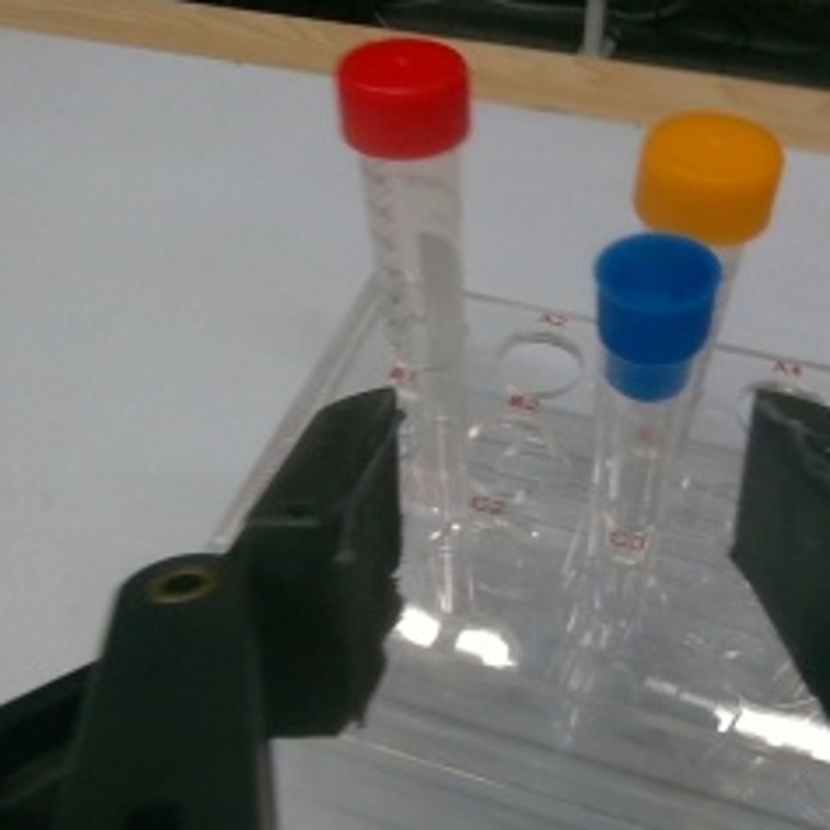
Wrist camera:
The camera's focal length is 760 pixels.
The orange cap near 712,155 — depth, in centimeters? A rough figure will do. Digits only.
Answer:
11
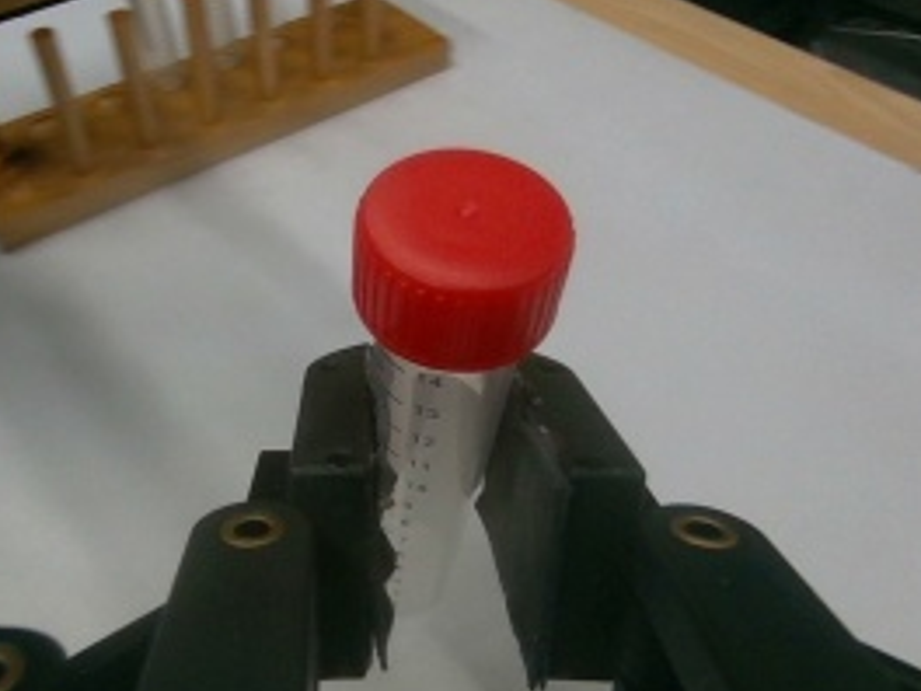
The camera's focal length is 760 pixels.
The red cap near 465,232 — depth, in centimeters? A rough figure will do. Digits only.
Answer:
7
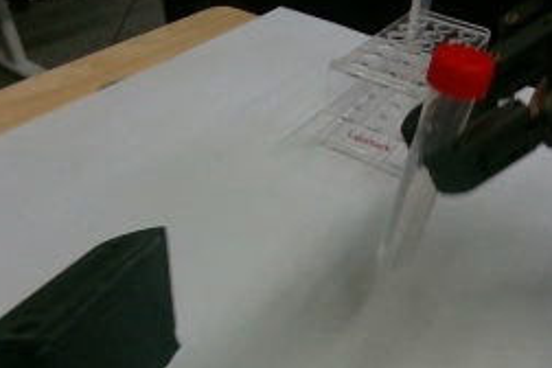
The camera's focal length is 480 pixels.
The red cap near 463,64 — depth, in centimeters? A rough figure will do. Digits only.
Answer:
15
